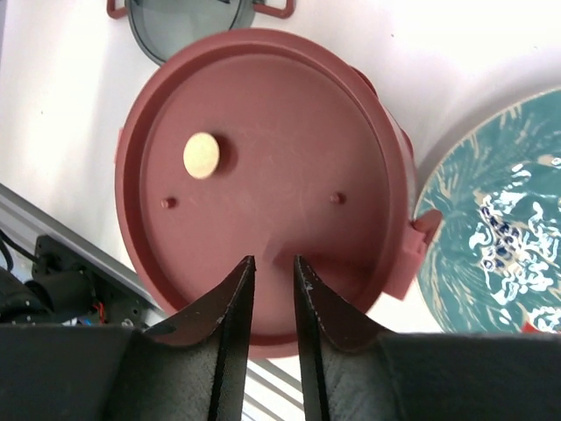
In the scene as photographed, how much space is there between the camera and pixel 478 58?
0.247 m

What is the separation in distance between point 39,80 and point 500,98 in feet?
1.679

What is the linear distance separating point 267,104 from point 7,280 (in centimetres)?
35.3

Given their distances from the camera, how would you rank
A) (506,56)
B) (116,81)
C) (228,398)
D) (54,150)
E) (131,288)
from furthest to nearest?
(54,150) → (131,288) → (116,81) → (506,56) → (228,398)

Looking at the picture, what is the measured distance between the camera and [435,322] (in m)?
0.283

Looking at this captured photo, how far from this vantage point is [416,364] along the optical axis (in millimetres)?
32

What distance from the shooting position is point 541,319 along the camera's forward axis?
24.4 centimetres

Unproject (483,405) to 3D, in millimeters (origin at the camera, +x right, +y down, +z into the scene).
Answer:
(18, 17, 30)

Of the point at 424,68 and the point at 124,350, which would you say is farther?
the point at 424,68

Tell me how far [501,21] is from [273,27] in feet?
0.583

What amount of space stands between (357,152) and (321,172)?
0.056 ft

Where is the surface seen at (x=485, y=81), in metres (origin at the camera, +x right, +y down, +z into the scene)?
(0.149, -0.096, 0.247)

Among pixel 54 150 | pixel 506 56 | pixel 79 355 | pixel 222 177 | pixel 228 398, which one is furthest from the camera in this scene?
pixel 54 150

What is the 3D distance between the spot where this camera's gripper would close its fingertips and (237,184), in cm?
3.9

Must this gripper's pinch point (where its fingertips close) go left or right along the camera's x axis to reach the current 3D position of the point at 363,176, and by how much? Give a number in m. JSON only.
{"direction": "right", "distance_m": 0.036}

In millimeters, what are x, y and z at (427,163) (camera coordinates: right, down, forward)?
(116, -39, 270)

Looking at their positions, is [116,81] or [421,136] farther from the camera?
[116,81]

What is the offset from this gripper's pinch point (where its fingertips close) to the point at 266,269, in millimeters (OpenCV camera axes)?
(-3, 6, 10)

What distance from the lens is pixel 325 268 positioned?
148mm

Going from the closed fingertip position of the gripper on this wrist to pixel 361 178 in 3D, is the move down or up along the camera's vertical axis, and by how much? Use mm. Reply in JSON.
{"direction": "up", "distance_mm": 34}

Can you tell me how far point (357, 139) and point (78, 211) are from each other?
0.424 metres

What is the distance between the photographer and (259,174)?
0.155 m

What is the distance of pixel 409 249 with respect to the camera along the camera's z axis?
0.133m

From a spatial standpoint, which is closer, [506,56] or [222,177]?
[222,177]

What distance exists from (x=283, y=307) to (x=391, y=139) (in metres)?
0.087

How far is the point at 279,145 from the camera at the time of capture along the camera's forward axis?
14.9cm

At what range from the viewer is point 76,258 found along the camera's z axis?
0.437 meters
